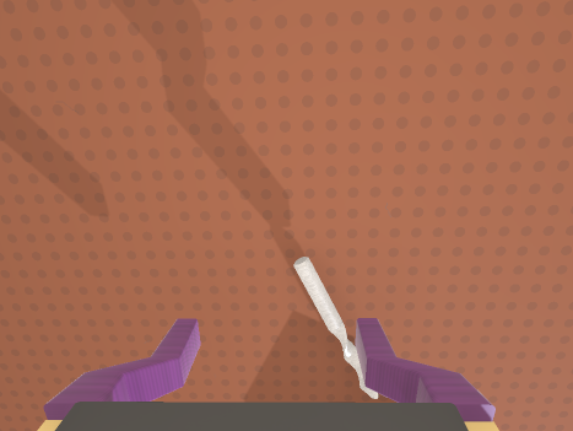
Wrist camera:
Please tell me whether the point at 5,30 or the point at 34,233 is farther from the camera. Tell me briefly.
The point at 34,233.

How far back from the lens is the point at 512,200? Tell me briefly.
Around 134 millimetres.

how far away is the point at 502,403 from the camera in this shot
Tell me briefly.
It's 166 millimetres away.

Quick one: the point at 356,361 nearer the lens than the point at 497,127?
No

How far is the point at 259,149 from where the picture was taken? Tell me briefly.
Somewhere near 135 millimetres.

